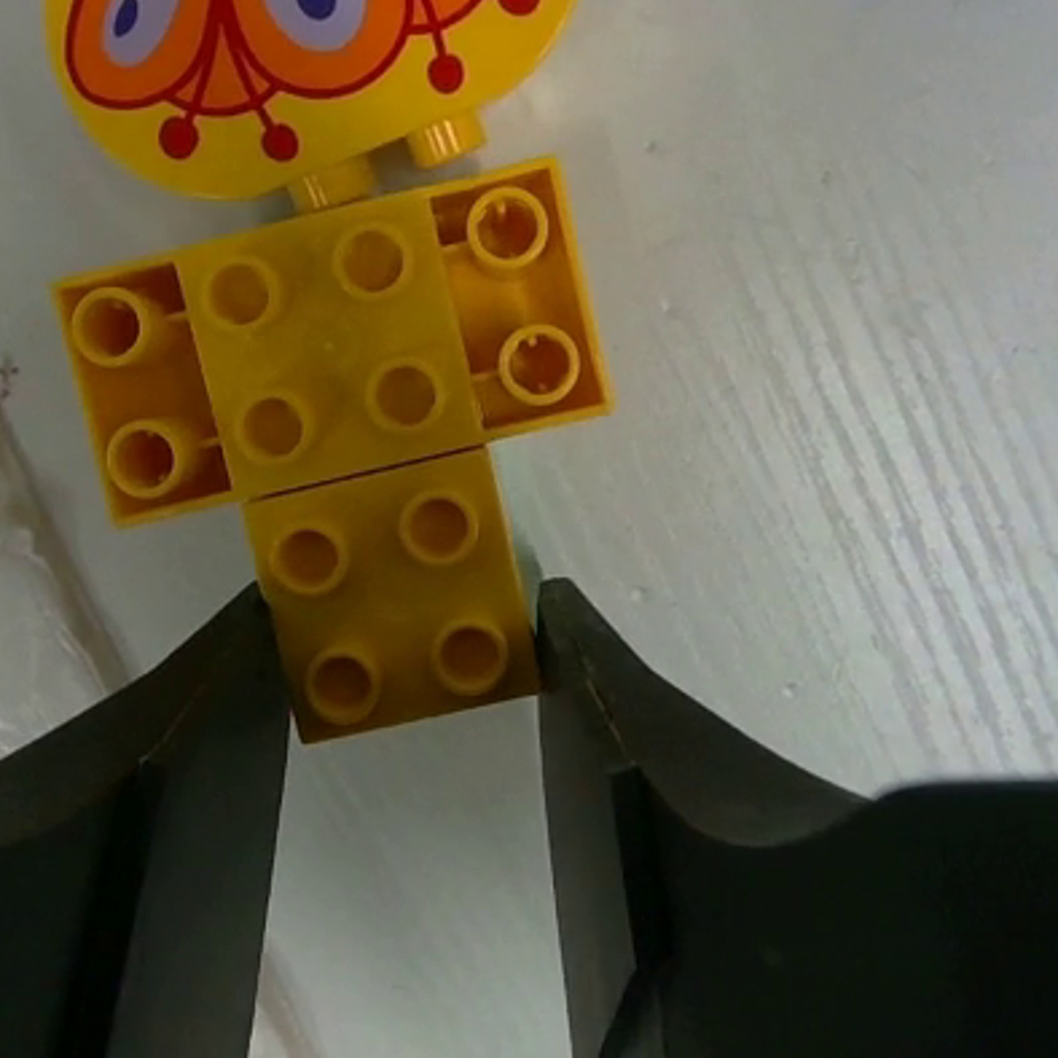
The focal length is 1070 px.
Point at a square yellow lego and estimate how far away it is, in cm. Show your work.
Pixel: (385, 567)
Opposite edges: (364, 475), (422, 718)
Apparent size = √((422 - 364)² + (718 - 475)²) = 250 px
Actual size ≈ 3.1 cm
Depth = focal length × actual size / apparent size = 1070 × 3.1 / 250 = 13.3 cm
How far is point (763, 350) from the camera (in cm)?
15.3
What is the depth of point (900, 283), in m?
0.150
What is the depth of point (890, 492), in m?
0.153
